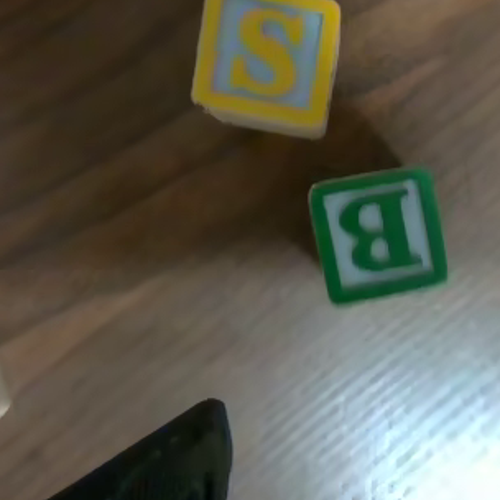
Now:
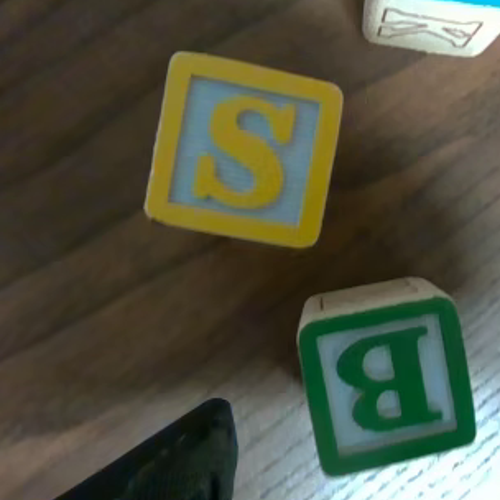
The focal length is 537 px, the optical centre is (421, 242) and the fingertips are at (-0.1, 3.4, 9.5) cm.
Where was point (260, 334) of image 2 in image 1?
[279, 217]
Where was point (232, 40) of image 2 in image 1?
out of view
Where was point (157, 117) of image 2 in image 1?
[198, 26]
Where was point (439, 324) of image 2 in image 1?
[418, 188]
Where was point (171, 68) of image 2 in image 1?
out of view
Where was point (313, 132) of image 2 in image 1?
[318, 37]
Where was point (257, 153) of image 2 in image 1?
[276, 53]
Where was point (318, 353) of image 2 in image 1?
[325, 208]
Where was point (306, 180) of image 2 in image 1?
[314, 74]
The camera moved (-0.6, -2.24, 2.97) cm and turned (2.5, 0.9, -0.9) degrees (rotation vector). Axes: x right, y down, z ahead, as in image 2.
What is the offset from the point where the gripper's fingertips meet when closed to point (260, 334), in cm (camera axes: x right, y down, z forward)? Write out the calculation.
In image 1: (279, 217)
Lens distortion: small
With the camera's turn undone = (279, 217) rotated by (-2.5, -0.9, 0.9) degrees = (270, 238)
Parallax in y = 238 − 334 = -96 px
Pixels from centre = 238 − 242 = -4 px
Depth = (focal length × move down − pixels from centre × move ahead) / parallax = (537 × (-2.24) − (-4) × 2.97) / (-96) = (-1202.88 − (-11.88)) / (-96) = -1191 / (-96) = 12.4 cm
Right of the camera = (x − centre x) × depth / focal length = (260 − 421) × 12.4 / 537 = -3.7 cm
Down from the camera = (y − centre y) × depth / focal length = (334 − 242) × 12.4 / 537 = 2.1 cm
From the fingertips = (right, down, depth) − fingertips = (-3.7, 2.1, 12.4) − (-0.1, 3.4, 9.5) = (-3.6, -1.3, 2.9) cm
Would the fingertips close on that exact spot? no
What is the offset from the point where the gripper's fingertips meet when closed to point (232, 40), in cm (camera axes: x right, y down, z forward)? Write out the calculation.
In image 1: out of view, so can't triangulate
Depth by eye ≈ 11.9 cm
Right of the camera = (x − centre x) × depth / focal length = (232 − 421) × 11.9 / 537 = -4.2 cm
Down from the camera = (y − centre y) × depth / focal length = (40 − 242) × 11.9 / 537 = -4.5 cm
From the fingertips = (right, down, depth) − fingertips = (-4.2, -4.5, 11.9) − (-0.1, 3.4, 9.5) = (-4.1, -7.9, 2.4) cm
Would the fingertips close on that exact spot? no
